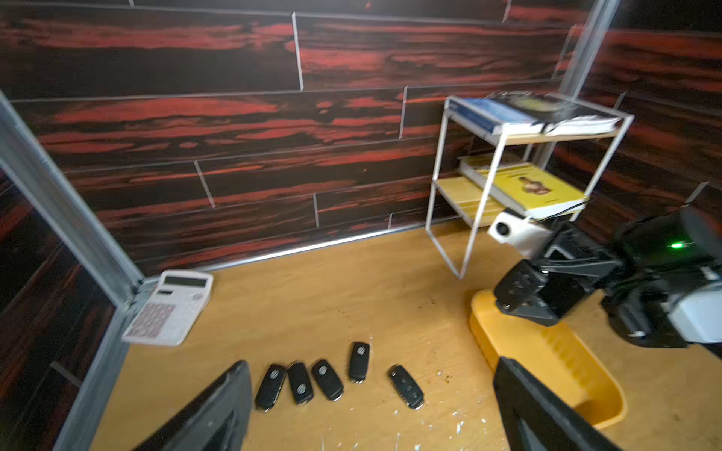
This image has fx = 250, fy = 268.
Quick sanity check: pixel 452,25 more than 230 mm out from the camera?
yes
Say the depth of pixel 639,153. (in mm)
That's 600 mm.
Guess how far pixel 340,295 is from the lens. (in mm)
That's 591 mm.
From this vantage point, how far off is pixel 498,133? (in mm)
Close to 433 mm.
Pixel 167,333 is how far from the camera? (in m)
Close to 0.493 m.
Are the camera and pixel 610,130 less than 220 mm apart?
no
